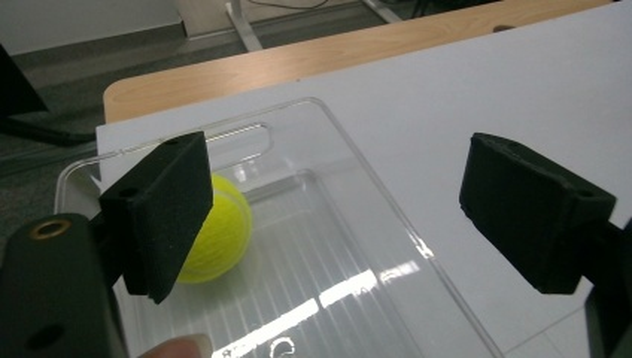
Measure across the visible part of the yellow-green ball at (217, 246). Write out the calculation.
Real size ~ 5.6 cm
Edges: (206, 281), (237, 189)
Apparent size = sqrt((237 - 206)**2 + (281 - 189)**2) = 97 px
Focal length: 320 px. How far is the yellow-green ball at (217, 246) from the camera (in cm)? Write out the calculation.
Distance = focal length * real size / apparent size = 320 * 5.6 / 97 = 18.5 cm
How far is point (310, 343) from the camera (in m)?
0.192
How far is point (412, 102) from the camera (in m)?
0.337
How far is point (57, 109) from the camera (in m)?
1.280
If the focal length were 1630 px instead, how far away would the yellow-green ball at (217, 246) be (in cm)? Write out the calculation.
Distance = focal length * real size / apparent size = 1630 * 5.6 / 97 = 94.1 cm
